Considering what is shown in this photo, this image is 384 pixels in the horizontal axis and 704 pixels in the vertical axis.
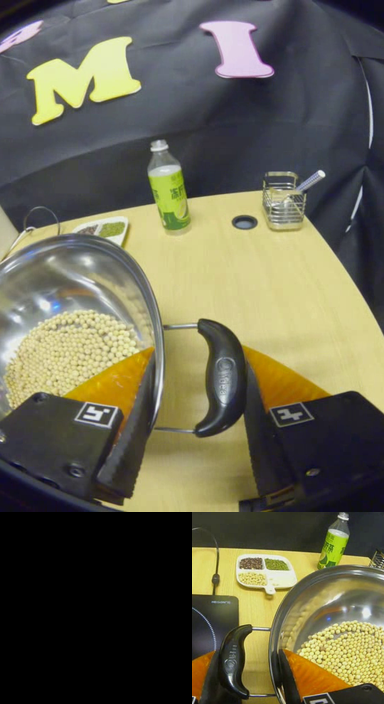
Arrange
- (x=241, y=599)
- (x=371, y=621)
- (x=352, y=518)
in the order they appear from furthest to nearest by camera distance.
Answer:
(x=352, y=518) > (x=241, y=599) > (x=371, y=621)

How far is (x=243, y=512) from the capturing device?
20.49 inches

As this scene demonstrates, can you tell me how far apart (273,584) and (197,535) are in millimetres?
376

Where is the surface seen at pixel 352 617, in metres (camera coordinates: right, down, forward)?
(0.097, 0.019, 0.258)

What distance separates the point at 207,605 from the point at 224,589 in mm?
112

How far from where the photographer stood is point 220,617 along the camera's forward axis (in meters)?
0.270

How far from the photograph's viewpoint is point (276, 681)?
0.123 metres

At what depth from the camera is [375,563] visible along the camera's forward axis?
0.519 m

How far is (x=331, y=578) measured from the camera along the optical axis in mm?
221

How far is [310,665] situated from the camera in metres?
0.127

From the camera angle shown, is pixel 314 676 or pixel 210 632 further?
pixel 210 632

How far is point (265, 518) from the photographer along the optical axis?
0.562 m

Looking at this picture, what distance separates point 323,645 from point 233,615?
0.495ft

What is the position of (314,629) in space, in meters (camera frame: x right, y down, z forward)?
(0.035, 0.032, 0.233)

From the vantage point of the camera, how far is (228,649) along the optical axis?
0.452 feet

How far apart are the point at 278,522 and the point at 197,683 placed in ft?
2.092

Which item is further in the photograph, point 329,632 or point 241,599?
point 241,599

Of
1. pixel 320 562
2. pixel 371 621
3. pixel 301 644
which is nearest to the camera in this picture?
pixel 301 644

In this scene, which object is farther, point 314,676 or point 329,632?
point 329,632

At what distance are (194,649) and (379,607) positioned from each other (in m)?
0.278

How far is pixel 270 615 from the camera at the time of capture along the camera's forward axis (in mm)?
356

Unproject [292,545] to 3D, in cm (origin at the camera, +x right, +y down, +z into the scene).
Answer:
(2.3, -27.5, 67.1)

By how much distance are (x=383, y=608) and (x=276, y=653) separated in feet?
0.642
